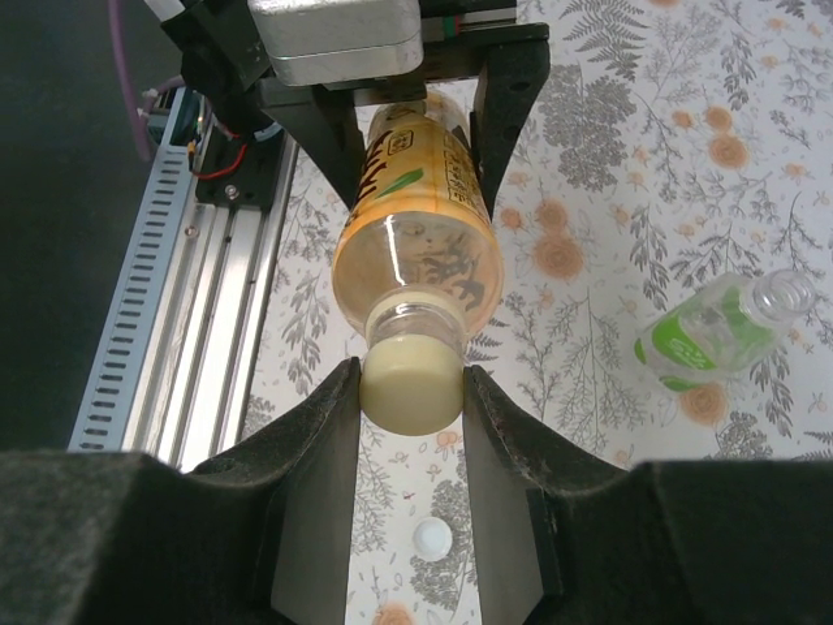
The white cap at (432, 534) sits 390 mm from the camera.
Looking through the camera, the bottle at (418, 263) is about 165 mm away.
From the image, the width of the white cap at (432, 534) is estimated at 30 mm.
